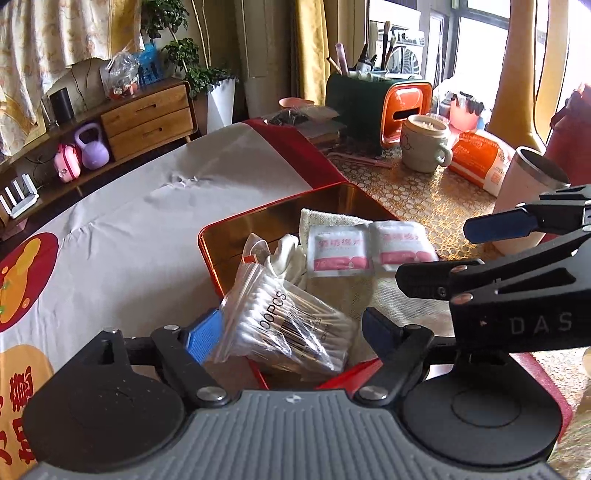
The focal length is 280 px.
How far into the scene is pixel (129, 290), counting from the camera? Roughly 28.9 cm.
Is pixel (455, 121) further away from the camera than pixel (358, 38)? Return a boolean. true
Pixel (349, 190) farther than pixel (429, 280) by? Roughly 19.6 cm farther from the camera.
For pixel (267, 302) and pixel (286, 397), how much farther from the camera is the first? Pixel (267, 302) sits 11.8 cm further back.
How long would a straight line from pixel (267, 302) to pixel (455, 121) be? Looks like 270.0 cm.
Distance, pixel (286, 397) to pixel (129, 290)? It comes to 30.2 cm.
